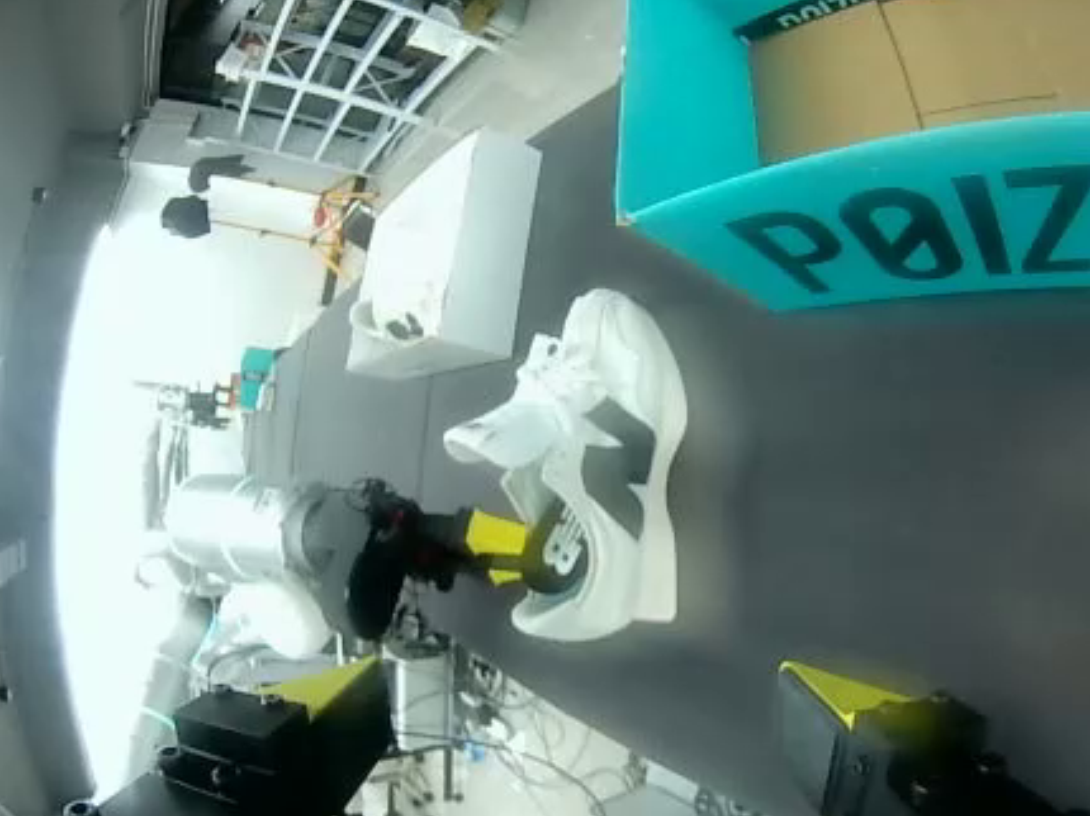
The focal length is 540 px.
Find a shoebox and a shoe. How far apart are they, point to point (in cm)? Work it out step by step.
Shoebox: at (913, 79), depth ~ 25.1 cm
Shoe: at (586, 439), depth ~ 39.0 cm
Offset across the image ~ 35.1 cm
Depth offset = 39.0 - 25.1 = 13.9 cm
Straight-line distance = sqrt(offset across the image**2 + depth offset**2) = sqrt(35.1**2 + 13.9**2) = 37.8 cm
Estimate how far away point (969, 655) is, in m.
0.242
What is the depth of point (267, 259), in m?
3.979
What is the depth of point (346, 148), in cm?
418.8
